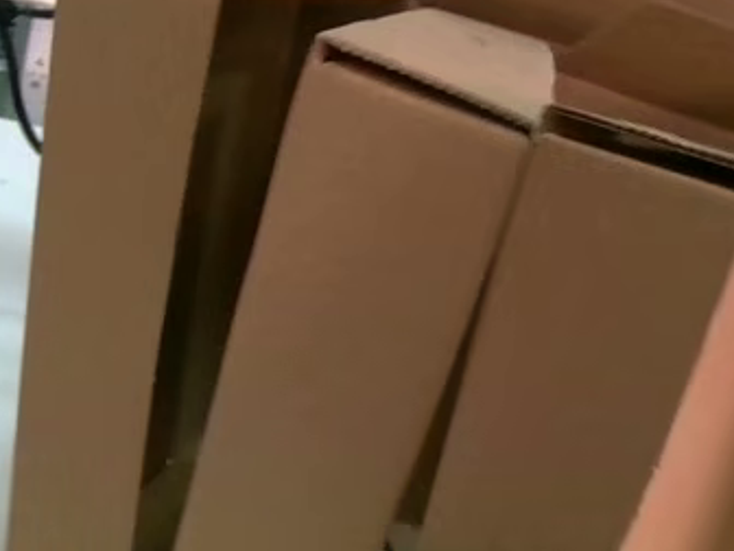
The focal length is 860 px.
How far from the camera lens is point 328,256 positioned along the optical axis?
7.24 inches

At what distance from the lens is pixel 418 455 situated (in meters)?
0.19

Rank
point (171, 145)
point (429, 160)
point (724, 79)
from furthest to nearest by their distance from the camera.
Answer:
point (724, 79) > point (171, 145) > point (429, 160)

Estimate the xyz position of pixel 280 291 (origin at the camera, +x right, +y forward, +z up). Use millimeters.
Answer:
(-19, 191, -4)

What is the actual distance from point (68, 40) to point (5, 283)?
0.33m

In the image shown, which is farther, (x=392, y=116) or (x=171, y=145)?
(x=171, y=145)

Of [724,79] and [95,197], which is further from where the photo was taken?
[724,79]

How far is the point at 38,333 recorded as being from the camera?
0.882 feet

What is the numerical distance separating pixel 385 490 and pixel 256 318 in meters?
0.05

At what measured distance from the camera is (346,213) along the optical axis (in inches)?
7.08

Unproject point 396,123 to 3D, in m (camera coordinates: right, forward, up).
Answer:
(0.006, 0.171, 0.030)

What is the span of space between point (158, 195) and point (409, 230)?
97 mm

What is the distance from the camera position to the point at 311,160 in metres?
0.18

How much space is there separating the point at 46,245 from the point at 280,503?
0.11 meters

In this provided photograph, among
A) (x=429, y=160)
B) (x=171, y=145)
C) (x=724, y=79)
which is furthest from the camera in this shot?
(x=724, y=79)

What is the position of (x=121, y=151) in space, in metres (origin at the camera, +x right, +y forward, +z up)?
(-0.068, 0.242, 0.034)

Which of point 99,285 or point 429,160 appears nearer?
point 429,160

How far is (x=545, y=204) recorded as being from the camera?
13.3 cm

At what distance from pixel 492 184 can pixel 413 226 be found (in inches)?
0.75

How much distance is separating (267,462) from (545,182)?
10.6 centimetres

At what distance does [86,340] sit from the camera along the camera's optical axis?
0.872 ft

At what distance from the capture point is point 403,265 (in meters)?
0.18

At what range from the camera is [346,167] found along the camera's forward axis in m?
0.18
